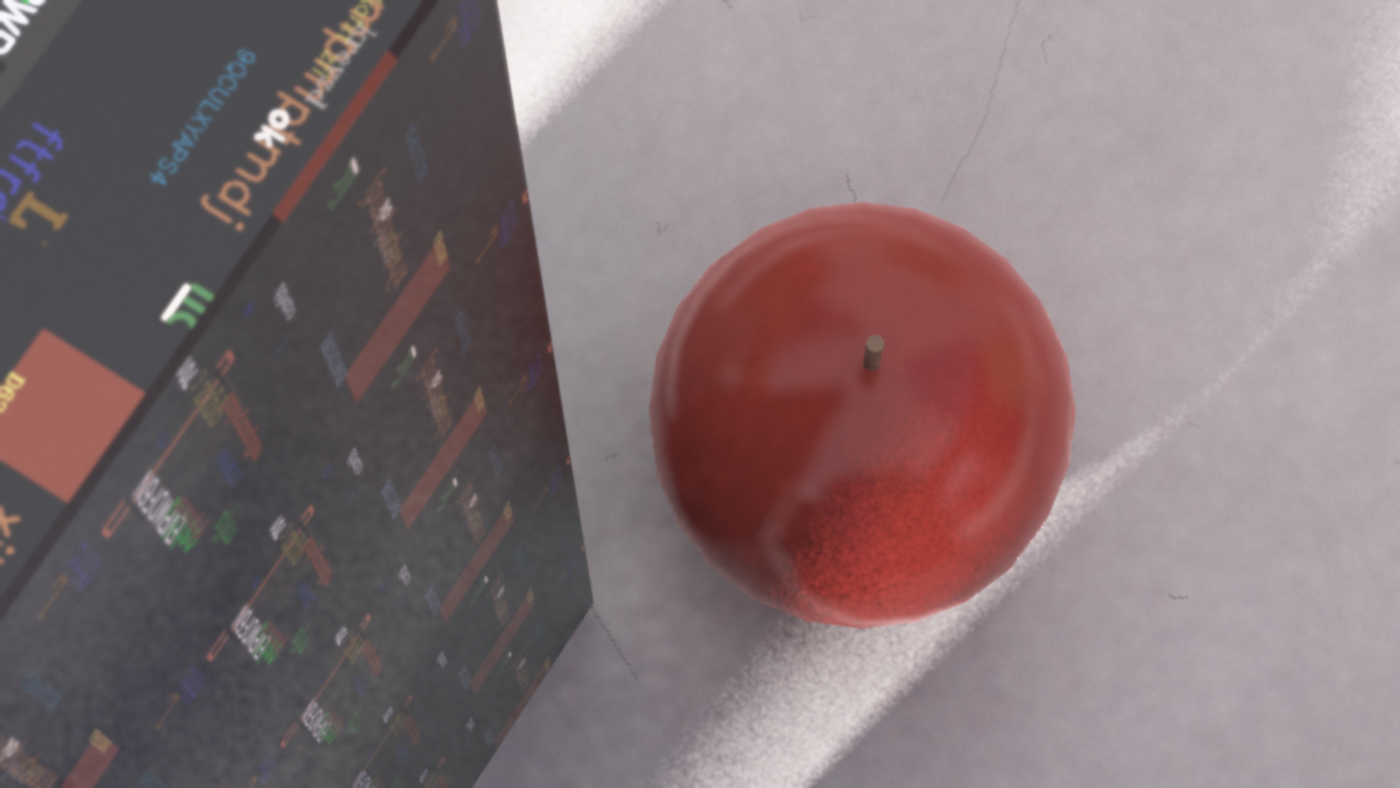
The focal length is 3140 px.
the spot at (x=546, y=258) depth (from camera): 52.1 cm
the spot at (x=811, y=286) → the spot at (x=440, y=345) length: 15.6 cm
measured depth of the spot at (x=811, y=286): 45.9 cm
